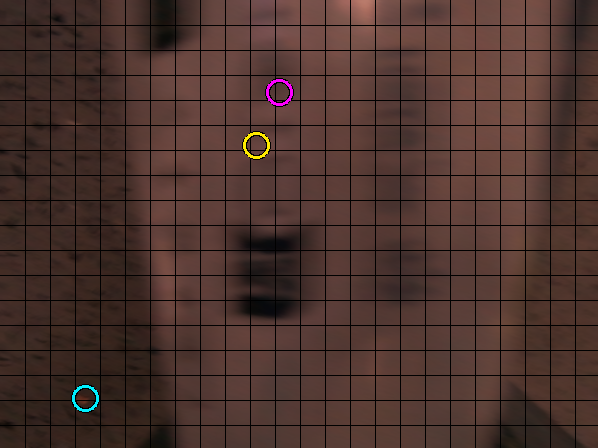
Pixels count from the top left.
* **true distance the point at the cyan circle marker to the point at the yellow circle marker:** 8.6 cm
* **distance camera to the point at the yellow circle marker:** 5.6 cm
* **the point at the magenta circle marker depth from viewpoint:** 5.5 cm
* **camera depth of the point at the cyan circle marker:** 10.9 cm
